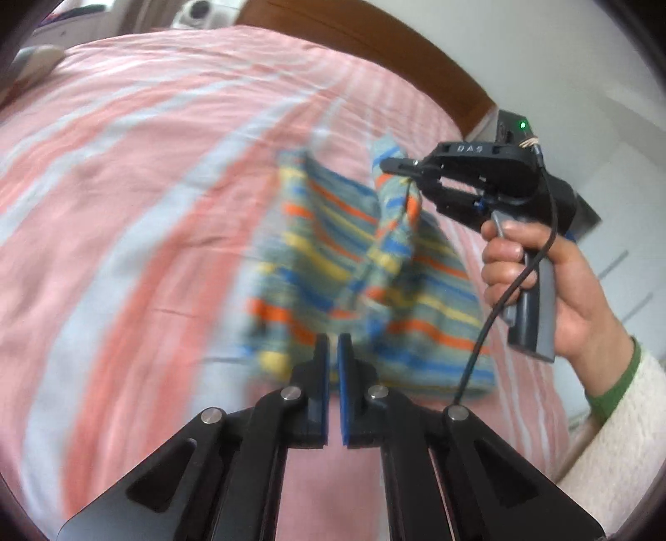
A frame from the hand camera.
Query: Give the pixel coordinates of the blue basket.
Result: I can't spot any blue basket.
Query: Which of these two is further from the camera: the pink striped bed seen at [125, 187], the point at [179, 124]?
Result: The point at [179, 124], I'd say.
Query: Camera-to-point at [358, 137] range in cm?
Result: Approximately 47.2cm.
